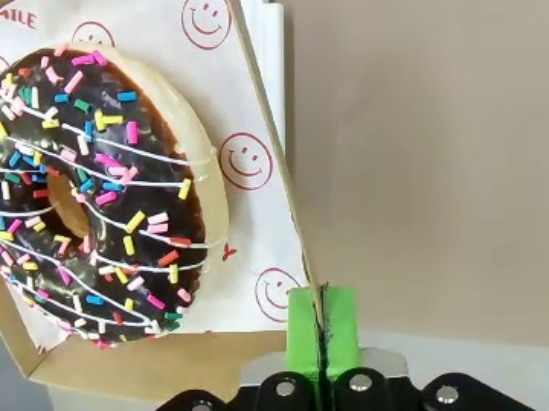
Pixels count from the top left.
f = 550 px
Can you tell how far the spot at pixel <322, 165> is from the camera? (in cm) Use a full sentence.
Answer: The z-distance from the camera to the spot at pixel <322, 165> is 42.6cm.
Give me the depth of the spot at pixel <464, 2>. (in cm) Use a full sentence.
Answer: Measured from the camera, the spot at pixel <464, 2> is 35.4cm away.
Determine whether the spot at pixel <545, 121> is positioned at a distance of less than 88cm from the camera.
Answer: Yes.
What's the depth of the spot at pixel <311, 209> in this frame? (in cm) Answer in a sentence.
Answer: The camera's distance to the spot at pixel <311, 209> comes out to 43.9cm.
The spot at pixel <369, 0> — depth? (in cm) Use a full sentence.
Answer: From the lens, the spot at pixel <369, 0> is about 37.9cm away.
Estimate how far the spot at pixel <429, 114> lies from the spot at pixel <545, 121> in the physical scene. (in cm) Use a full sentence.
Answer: The actual distance between the spot at pixel <545, 121> and the spot at pixel <429, 114> is close to 8.5cm.
